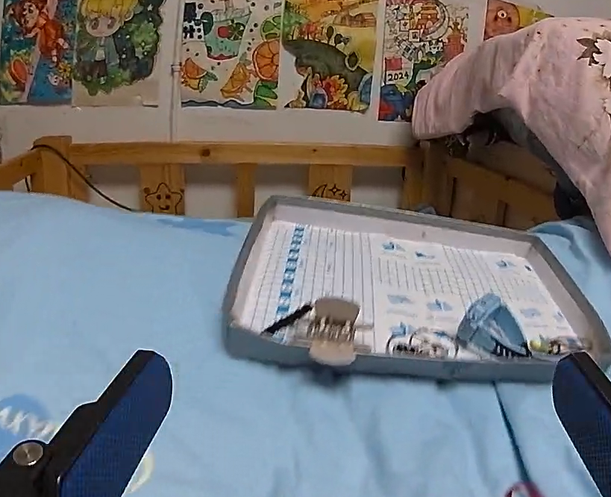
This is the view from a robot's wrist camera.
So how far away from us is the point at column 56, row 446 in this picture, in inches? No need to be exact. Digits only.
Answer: 3
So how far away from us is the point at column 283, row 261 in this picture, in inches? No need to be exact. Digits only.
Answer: 19
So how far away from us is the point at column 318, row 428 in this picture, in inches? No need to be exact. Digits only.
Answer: 12
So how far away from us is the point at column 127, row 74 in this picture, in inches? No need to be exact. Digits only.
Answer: 43
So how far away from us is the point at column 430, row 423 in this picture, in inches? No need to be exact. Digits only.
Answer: 13
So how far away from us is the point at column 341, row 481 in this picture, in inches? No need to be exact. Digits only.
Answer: 11
